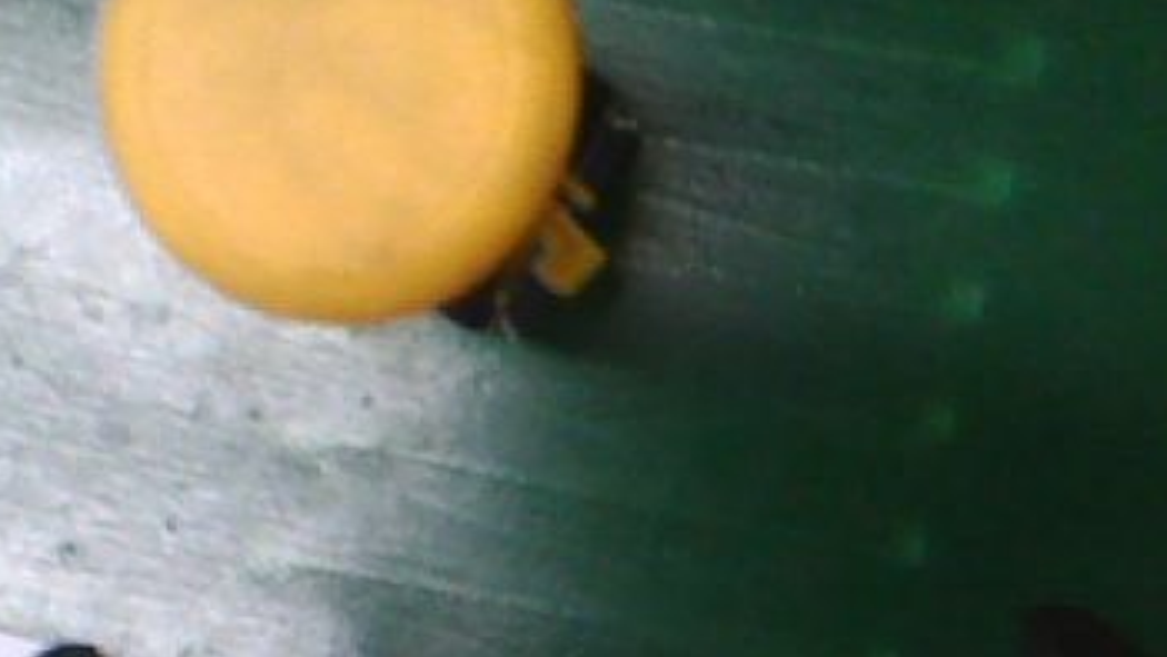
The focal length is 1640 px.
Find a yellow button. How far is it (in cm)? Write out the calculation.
Position in the image: (338, 35)
Opposite edges: (101, 71), (581, 71)
Span in the image = 581 - 101 = 480 px
True span ≈ 3.9 cm
Depth = focal length * true span / span in the image = 1640 * 3.9 / 480 = 13.3 cm
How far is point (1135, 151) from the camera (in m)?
0.197
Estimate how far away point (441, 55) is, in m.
0.129
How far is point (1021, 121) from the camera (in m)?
0.198
